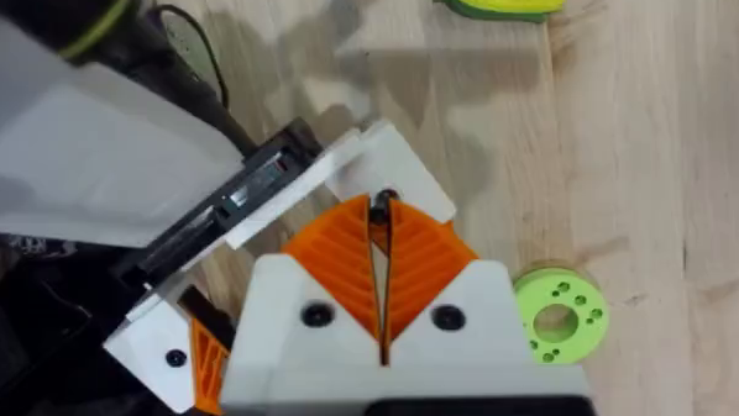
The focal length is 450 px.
Find which of the spot at <255, 372> and the small dark screw located at <384, 204> lies farther from the camera.
Answer:
The small dark screw located at <384, 204>.
Find which of the spot at <313, 88> and the spot at <208, 117> lies farther from the camera.
Answer:
The spot at <313, 88>.
Find which of the spot at <276, 9> and the spot at <447, 256> lies farther from the camera.
Answer:
The spot at <276, 9>.
What is the distance between the spot at <208, 117> and the small dark screw located at <384, 204>, measured point to point in mm?
Answer:
84 mm.
How far would I have to move to get from the spot at <255, 372> to the spot at <276, 9> in a straight line in mm?
Answer:
297 mm.
Report the point-to-point distance between the spot at <677, 283> and the spot at <447, 256>. Answer in mm.
Answer:
334 mm.
